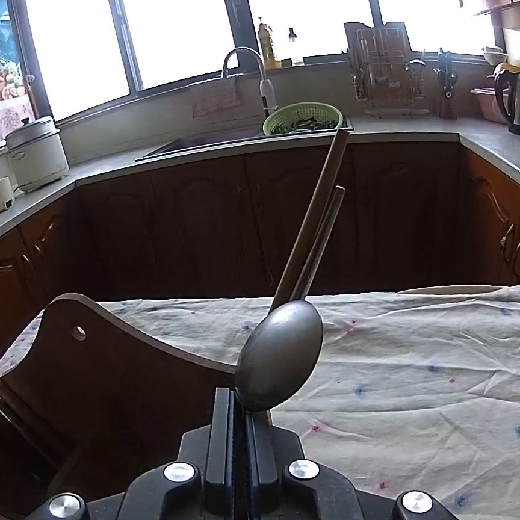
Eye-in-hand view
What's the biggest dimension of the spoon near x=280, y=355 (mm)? 36 mm
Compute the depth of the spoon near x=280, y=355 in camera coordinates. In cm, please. 10.5 cm
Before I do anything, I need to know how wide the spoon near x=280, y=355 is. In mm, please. 21 mm
